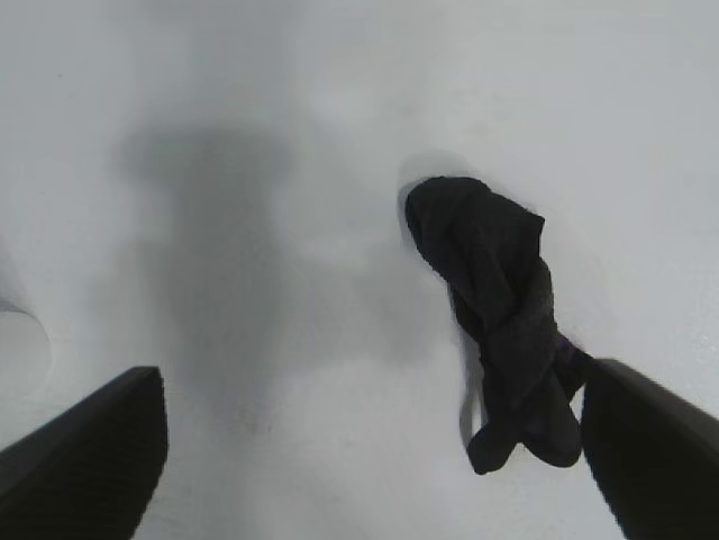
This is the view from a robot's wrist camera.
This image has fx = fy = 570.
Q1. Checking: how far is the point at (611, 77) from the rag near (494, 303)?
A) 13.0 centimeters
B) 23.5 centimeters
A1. A)

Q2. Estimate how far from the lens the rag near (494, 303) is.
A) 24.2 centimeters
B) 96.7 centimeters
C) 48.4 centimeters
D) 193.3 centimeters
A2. A)

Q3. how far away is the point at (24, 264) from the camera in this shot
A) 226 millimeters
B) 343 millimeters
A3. B)

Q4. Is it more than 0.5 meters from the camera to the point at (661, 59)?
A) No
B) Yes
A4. A)

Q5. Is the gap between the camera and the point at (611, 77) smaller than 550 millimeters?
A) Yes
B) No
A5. A)

